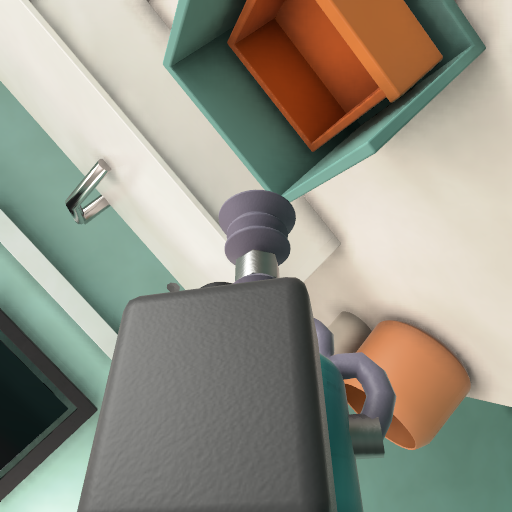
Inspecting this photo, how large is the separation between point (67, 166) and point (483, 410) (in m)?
2.183

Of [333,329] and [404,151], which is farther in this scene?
[333,329]

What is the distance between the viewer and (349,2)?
0.987 ft

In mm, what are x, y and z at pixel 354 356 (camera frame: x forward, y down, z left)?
(96, 23, -23)

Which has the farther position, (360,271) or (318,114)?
(360,271)

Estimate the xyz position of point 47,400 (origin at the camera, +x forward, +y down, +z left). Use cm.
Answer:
(137.1, 47.5, 68.5)

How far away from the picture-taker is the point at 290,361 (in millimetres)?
58

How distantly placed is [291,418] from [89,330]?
1503 mm

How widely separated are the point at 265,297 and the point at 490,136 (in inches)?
15.43

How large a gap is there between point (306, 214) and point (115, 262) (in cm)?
107.1

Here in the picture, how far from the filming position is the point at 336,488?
0.072 m

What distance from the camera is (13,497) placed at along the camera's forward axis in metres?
1.347

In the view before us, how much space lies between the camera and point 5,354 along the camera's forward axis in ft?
4.415

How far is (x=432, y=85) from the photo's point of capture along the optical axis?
0.992 feet

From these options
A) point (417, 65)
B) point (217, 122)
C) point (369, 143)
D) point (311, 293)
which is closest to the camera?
point (369, 143)

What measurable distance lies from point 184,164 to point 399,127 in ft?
1.244

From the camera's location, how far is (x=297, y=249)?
2.136 feet

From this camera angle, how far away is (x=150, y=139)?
1.942 feet

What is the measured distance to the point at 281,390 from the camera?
5.5cm

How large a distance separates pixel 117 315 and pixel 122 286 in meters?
0.107

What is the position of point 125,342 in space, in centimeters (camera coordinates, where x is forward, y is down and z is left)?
(6.5, 1.4, 2.0)

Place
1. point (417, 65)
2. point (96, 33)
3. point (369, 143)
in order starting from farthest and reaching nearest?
point (96, 33) > point (417, 65) > point (369, 143)

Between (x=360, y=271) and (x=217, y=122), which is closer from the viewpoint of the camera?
(x=217, y=122)
